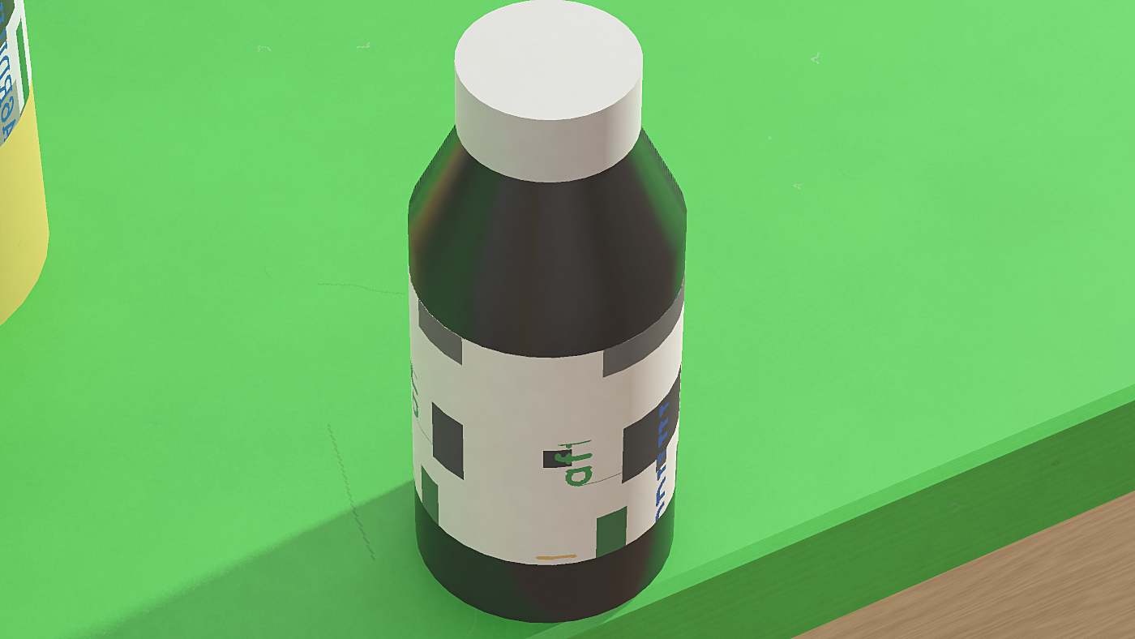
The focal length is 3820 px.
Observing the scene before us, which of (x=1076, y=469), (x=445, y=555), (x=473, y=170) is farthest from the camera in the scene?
(x=1076, y=469)

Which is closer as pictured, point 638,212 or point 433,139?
point 638,212

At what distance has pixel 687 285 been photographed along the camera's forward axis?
0.727 meters

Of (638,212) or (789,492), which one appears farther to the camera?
(789,492)

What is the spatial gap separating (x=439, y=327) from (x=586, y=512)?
4.5cm

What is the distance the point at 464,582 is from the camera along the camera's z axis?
664mm

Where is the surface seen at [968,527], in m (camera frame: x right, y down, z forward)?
(0.074, 0.039, 0.707)

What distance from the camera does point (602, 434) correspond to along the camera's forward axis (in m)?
0.635

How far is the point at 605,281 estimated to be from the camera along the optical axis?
2.012 feet

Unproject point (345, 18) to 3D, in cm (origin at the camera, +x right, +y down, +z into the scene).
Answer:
(-4.6, -6.2, 78.5)

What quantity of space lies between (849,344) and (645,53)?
0.093m

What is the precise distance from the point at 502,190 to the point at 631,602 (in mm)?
96

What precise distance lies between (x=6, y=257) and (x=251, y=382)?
0.169 ft

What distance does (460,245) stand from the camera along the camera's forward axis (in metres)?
0.615

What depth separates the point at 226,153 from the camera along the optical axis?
754 mm

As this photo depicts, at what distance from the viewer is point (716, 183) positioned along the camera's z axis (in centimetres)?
74.9

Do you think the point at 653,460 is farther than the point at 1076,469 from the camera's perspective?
No

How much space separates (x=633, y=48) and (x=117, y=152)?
0.578ft

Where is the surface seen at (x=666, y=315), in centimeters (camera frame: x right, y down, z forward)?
(1.6, -0.1, 62.8)

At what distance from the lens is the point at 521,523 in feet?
2.124

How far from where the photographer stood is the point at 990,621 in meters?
1.918

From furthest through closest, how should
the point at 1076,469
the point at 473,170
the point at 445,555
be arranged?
1. the point at 1076,469
2. the point at 445,555
3. the point at 473,170

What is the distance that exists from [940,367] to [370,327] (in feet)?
0.351
